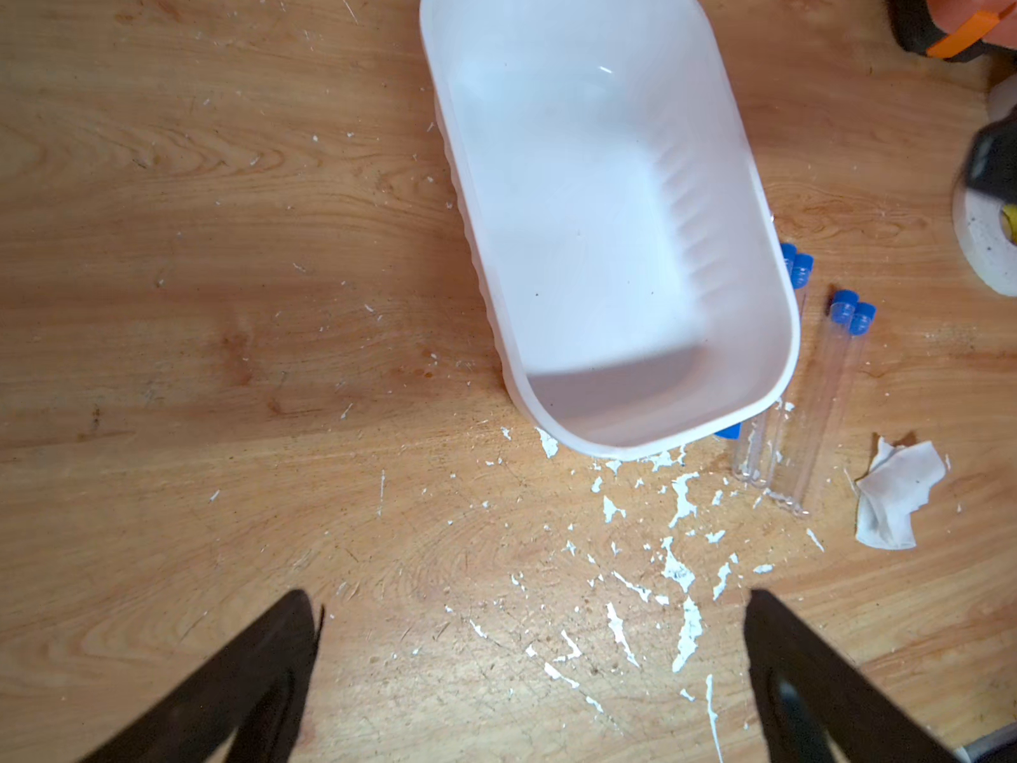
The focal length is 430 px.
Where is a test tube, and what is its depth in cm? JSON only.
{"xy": [801, 435], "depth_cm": 29.9}
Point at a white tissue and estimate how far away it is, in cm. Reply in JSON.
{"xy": [907, 470], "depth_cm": 31.4}
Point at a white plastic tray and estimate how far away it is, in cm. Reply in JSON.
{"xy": [641, 306], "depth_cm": 28.0}
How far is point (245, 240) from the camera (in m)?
0.221
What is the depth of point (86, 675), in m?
0.180
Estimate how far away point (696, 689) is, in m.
0.253
